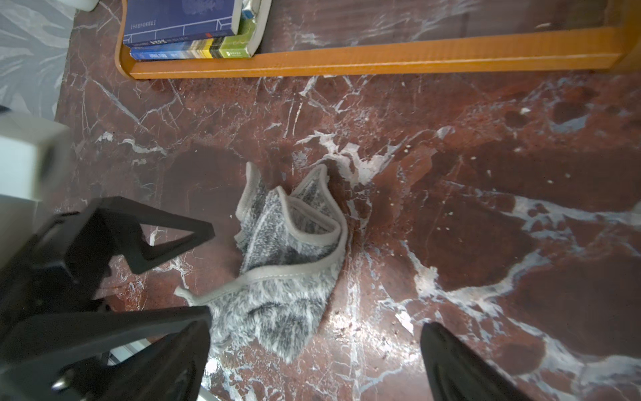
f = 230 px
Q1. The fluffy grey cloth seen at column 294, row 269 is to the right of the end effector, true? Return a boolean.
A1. false

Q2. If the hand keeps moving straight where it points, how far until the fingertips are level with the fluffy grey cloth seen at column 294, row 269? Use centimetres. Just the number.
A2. 5.6

